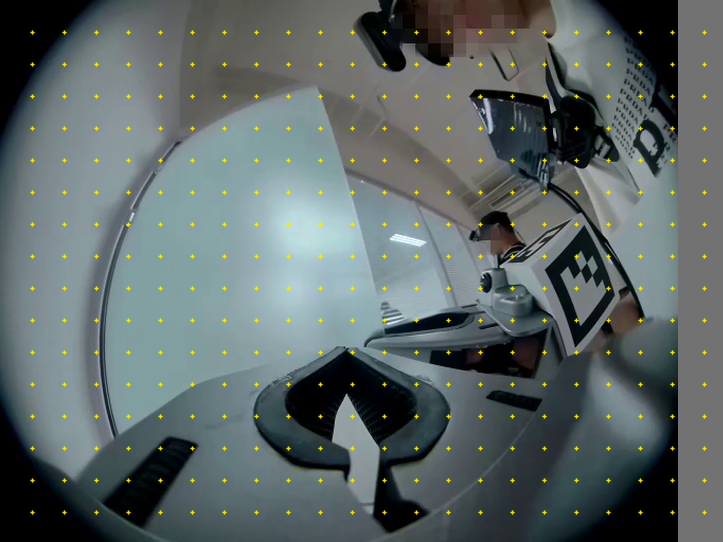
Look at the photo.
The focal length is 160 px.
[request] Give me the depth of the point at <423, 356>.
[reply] 9.9 centimeters
